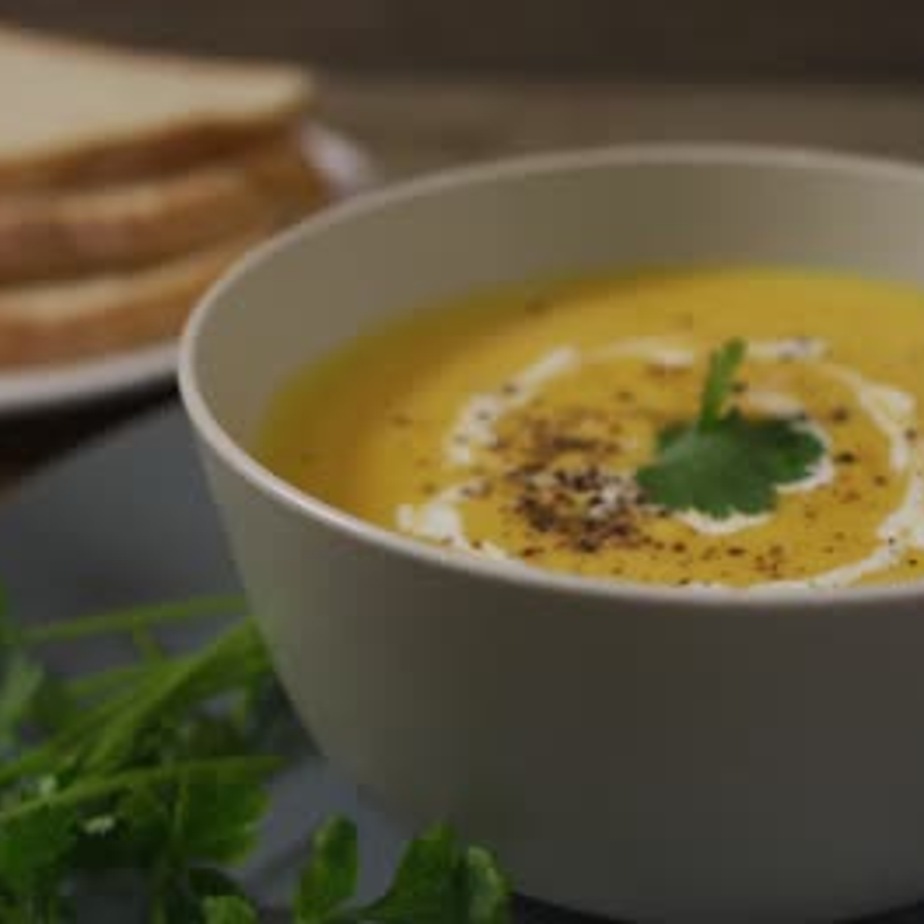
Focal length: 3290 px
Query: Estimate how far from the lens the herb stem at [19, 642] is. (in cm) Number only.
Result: 50.4
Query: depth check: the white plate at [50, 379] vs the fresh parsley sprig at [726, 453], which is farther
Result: white plate
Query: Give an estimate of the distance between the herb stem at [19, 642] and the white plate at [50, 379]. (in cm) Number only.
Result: 13.5
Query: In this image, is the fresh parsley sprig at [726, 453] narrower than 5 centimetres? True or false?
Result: true
